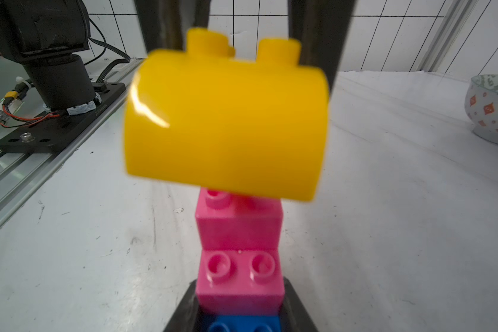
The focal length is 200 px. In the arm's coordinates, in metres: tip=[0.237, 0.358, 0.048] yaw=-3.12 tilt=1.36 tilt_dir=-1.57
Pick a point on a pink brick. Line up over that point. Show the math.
Pink brick: pixel (239, 287)
Where the gripper would land: (239, 291)
Offset right in the picture ≈ -0.002 m
Offset up in the picture ≈ -0.013 m (as if seen from straight overhead; perspective puts the point's pixel above the landing spot)
Picture right, in the arm's axes = (cos(yaw), sin(yaw)) = (cos(-3.12), sin(-3.12)) = (-1.000, -0.022)
Picture up, in the arm's axes = (-sin(yaw), cos(yaw)) = (0.022, -1.000)
Move = offset right · picture right + offset up · picture up = -0.002 · (-1.000, -0.022) + (-0.013) · (0.022, -1.000) = (0.002, 0.013) m
New position = tip + move = (0.237, 0.358) + (0.002, 0.013) = (0.239, 0.371) m
Length of the move = √(0.002² + 0.013²) = 0.013 m
Lined up already (within 0.02 m)? 0.013 < 0.02, so yes
